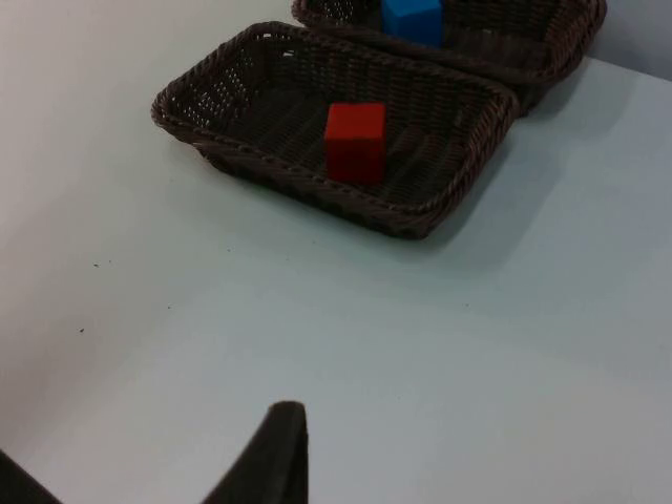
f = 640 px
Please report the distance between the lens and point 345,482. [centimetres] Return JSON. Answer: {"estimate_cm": 40}
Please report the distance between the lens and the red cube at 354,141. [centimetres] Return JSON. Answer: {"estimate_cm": 53}
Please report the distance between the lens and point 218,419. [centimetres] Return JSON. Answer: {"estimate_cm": 43}
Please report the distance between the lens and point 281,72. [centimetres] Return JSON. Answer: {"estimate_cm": 67}
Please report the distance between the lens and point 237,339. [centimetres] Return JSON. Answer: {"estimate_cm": 48}
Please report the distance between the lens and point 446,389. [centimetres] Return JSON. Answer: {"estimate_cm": 44}
